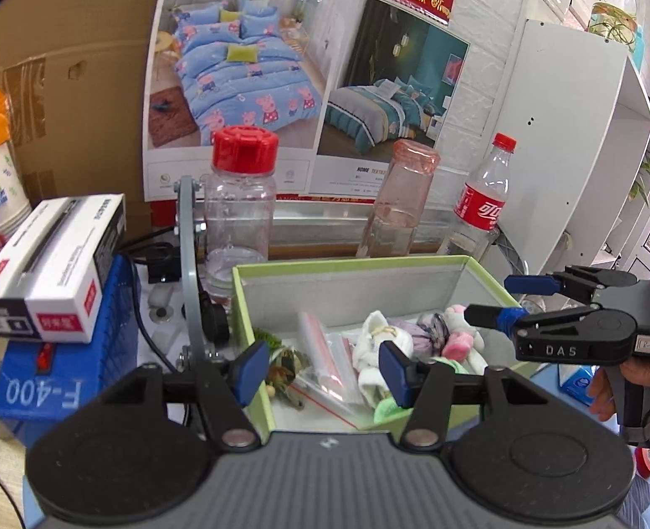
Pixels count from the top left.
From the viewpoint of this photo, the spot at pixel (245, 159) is twenty-three centimetres away.
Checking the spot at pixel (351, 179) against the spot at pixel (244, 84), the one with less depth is the spot at pixel (244, 84).
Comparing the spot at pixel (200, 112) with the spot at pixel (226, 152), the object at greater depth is the spot at pixel (200, 112).
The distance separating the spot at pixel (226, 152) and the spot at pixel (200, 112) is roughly eleven centimetres.
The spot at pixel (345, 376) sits twenty-eight centimetres from the camera.
